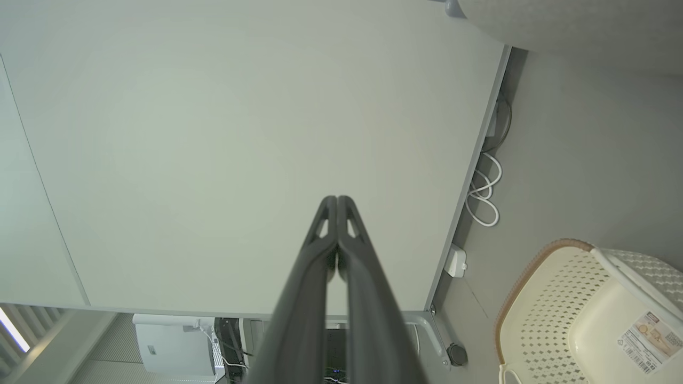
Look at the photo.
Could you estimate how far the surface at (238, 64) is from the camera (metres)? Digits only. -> 0.573
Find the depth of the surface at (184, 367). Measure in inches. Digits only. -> 41.3
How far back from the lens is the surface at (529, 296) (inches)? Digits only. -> 17.0
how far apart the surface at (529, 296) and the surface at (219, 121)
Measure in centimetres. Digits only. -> 72.4
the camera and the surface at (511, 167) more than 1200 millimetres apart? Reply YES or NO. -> NO
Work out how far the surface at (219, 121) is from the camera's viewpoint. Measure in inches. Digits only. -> 24.5
